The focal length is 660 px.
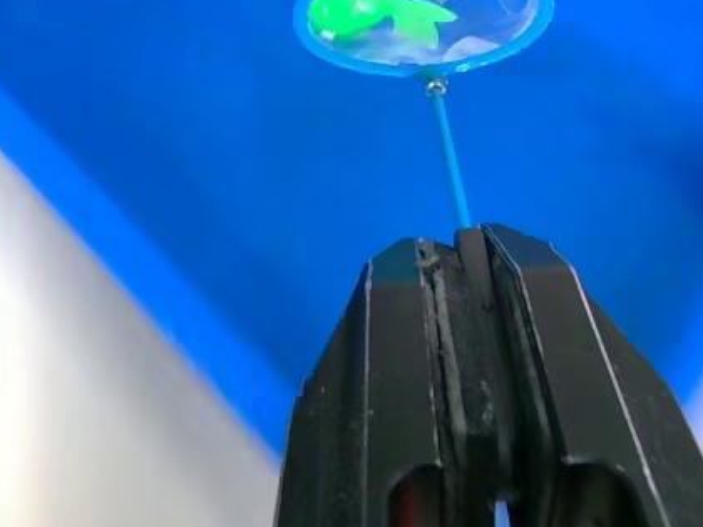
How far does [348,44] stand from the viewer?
194mm

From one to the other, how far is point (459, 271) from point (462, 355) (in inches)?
0.57

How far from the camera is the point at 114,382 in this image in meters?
0.220

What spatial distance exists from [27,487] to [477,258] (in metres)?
0.182

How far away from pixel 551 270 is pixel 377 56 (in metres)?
0.139

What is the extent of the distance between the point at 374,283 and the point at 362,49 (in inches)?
5.39

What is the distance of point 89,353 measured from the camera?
22.4cm

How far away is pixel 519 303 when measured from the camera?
0.068 meters

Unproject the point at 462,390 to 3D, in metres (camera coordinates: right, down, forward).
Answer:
(0.011, 0.012, 0.064)

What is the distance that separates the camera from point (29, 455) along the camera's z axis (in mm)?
214

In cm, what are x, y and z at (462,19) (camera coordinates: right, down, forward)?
(3.6, -7.9, 20.3)

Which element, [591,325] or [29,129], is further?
[29,129]

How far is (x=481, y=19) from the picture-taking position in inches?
8.02

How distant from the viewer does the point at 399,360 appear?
0.063 metres

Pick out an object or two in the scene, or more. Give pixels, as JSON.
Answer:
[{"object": "net", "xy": [424, 4]}]

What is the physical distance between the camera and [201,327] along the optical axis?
158 mm
